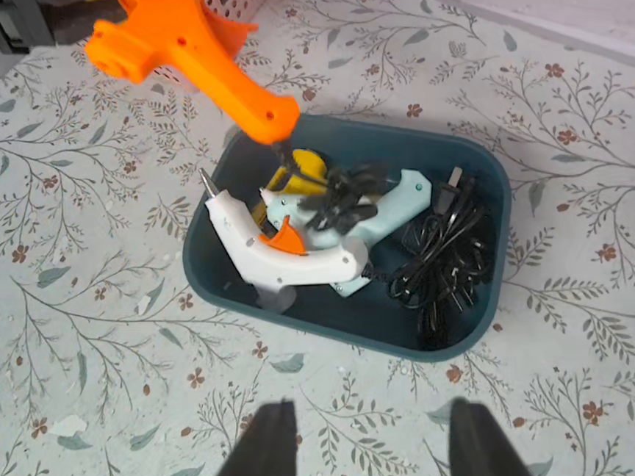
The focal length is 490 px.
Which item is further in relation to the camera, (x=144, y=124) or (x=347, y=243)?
(x=144, y=124)

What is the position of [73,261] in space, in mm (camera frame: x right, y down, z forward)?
(-236, 16, 524)

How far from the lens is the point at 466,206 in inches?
15.30

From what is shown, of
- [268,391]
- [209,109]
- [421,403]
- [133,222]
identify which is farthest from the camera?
[209,109]

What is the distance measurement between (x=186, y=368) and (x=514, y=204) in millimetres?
311

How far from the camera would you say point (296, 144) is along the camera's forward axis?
0.471 m

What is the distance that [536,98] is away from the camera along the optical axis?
45.8 centimetres

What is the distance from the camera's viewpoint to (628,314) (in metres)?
0.369

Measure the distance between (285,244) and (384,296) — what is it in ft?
0.310

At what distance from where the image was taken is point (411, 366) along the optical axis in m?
0.400

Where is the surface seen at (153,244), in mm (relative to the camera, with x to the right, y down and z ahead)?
(-156, 1, 508)

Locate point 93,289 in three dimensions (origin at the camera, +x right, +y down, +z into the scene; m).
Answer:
(-0.207, 0.040, 0.505)

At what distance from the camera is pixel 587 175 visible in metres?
0.417

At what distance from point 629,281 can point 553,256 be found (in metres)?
0.059

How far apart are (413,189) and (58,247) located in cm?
36.4

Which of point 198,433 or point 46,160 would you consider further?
point 46,160

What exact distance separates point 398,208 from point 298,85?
0.212m

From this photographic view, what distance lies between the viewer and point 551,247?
0.403m

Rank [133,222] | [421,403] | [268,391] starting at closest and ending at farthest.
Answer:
[421,403], [268,391], [133,222]

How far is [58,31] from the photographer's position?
0.246 meters

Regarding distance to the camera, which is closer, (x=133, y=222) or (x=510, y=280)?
(x=510, y=280)

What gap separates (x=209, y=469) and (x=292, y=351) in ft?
0.319

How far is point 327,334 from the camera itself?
0.363 meters
